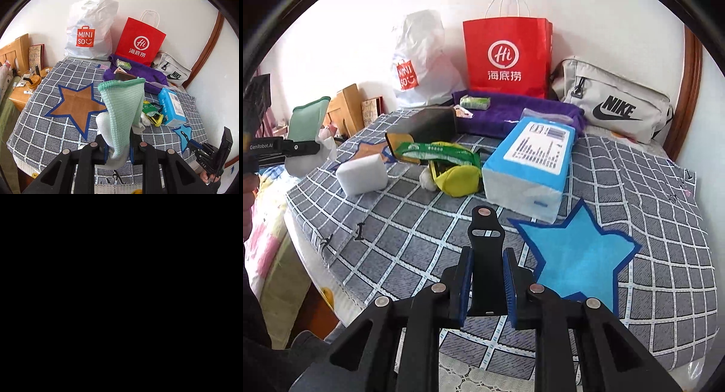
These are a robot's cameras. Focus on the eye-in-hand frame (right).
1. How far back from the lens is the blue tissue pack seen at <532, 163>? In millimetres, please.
Around 191 millimetres.
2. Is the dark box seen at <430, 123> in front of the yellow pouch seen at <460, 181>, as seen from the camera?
Nope
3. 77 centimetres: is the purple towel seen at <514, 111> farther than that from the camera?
Nope
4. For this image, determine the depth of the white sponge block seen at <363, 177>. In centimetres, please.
The white sponge block seen at <363, 177> sits about 23.2 centimetres away.
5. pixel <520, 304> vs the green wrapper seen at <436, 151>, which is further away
The green wrapper seen at <436, 151> is further away.
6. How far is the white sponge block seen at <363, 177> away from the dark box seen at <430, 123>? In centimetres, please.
roughly 13.8 centimetres
